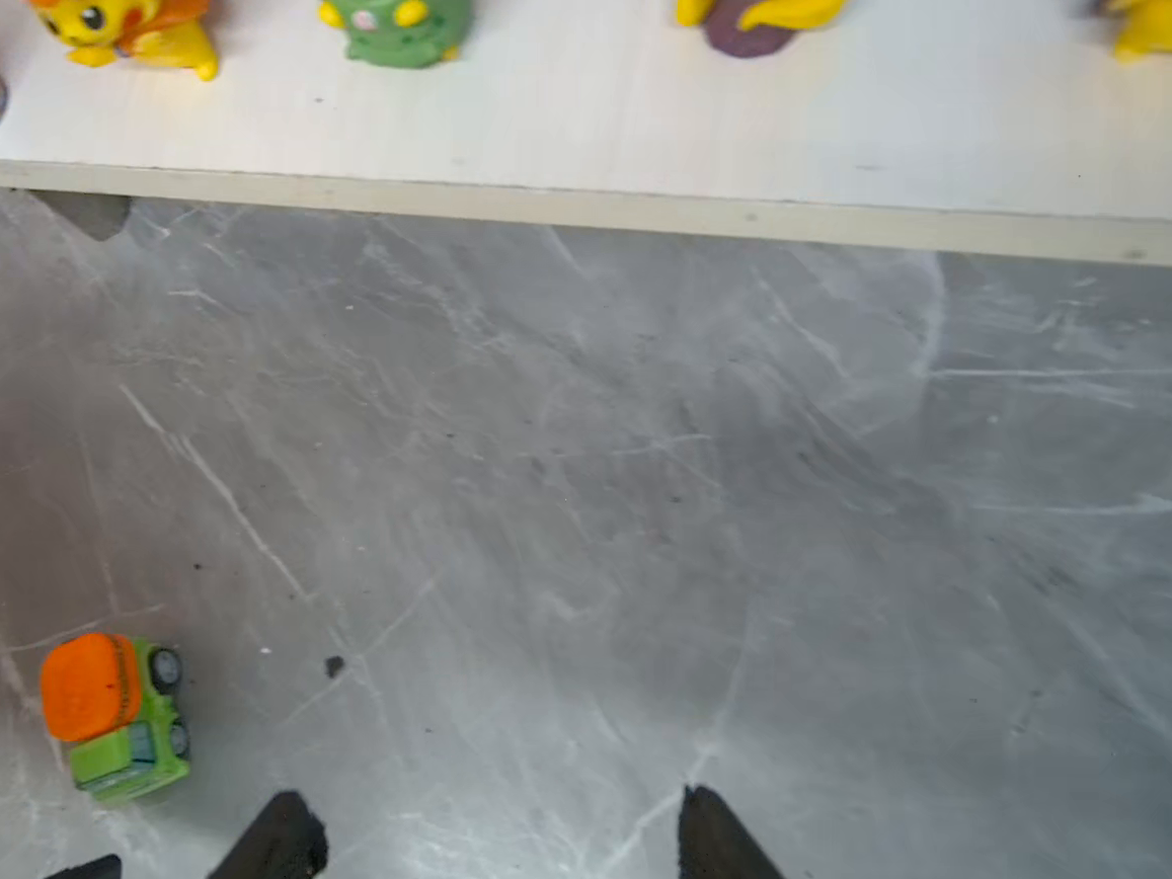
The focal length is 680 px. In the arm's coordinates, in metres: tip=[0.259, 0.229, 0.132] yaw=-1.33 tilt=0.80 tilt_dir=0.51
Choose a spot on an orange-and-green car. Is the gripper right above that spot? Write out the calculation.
Orange-and-green car: pixel (113, 676)
Going straight down, the gripper lands at: (591, 733)
Offset right in the image ~ -0.144 m
Offset up in the image ~ 0.016 m
Image right, in the arm's axes = (cos(yaw), sin(yaw)) = (cos(-1.33), sin(-1.33)) = (0.238, -0.971)
Image up, in the arm's axes = (-sin(yaw), cos(yaw)) = (0.971, 0.238)
Move = offset right * image right + offset up * image up = -0.144 * (0.238, -0.971) + 0.016 * (0.971, 0.238) = (-0.019, 0.144) m
Target = tip + move = (0.259, 0.229) + (-0.019, 0.144) = (0.240, 0.373) m
Length of the move = sqrt((-0.019)**2 + 0.144**2) = 0.145 m
Lined up (within 0.02 m)? 0.145 >= 0.02, so no
